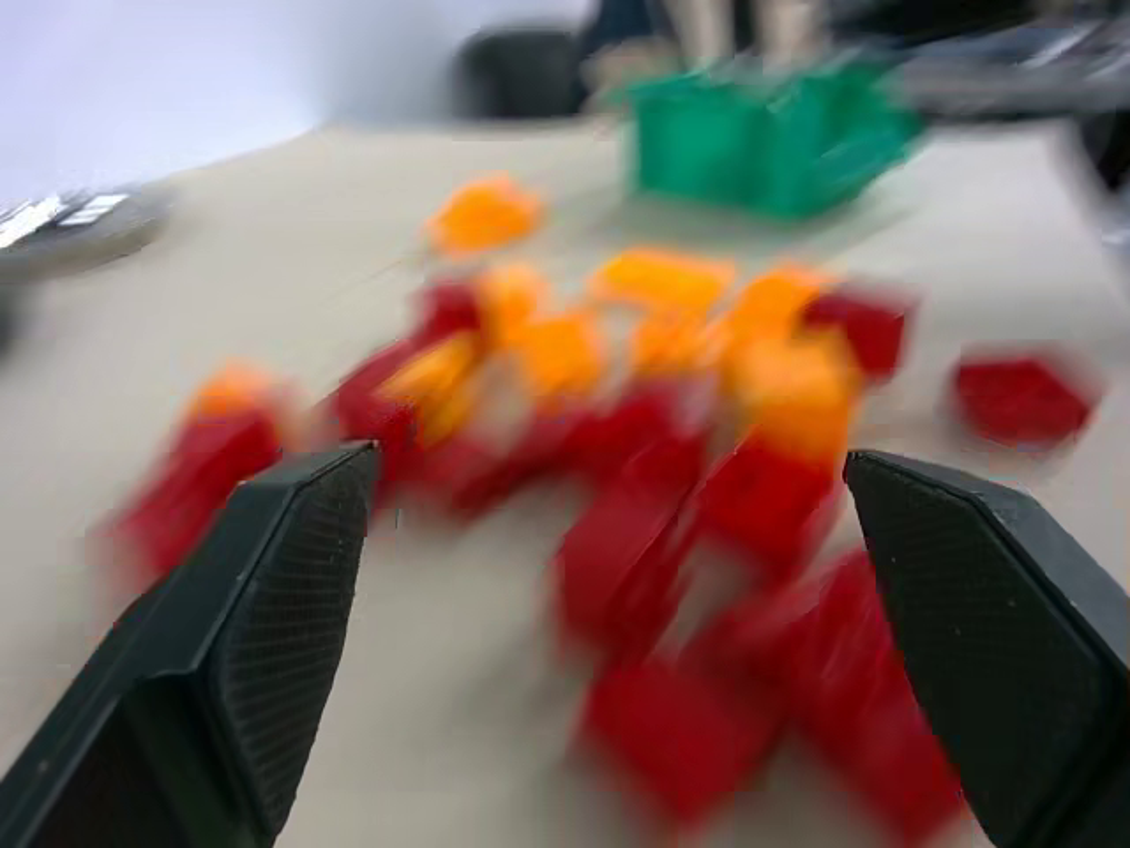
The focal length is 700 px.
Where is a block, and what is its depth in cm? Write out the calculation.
Location: (696, 283)
Opposite edges: (601, 268), (723, 293)
Apparent span = √((723 − 601)² + (293 − 268)²) = 125 px
True span ≈ 6.4 cm
Distance from the camera = focal length × true span ÷ apparent span = 700 × 6.4 ÷ 125 = 35.8 cm
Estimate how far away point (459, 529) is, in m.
0.22
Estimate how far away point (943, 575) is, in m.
0.08
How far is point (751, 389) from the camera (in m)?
0.23
